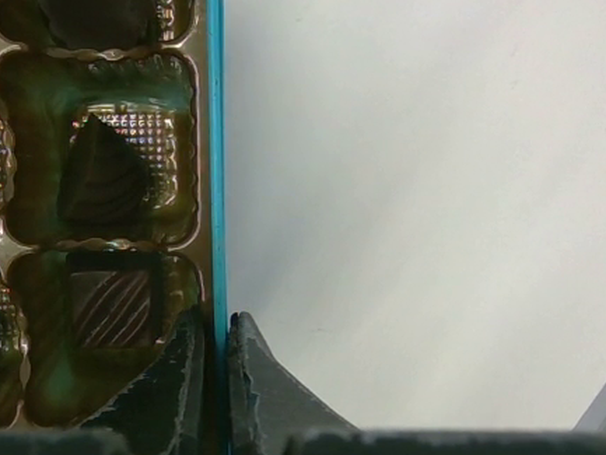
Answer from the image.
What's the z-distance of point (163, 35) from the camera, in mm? roughly 156 mm
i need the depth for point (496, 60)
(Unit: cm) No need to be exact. roughly 28 cm
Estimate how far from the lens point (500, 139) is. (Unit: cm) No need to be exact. roughly 28 cm
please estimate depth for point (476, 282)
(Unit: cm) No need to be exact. roughly 28 cm
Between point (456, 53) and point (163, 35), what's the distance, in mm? roughly 152 mm
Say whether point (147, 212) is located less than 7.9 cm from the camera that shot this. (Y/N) N
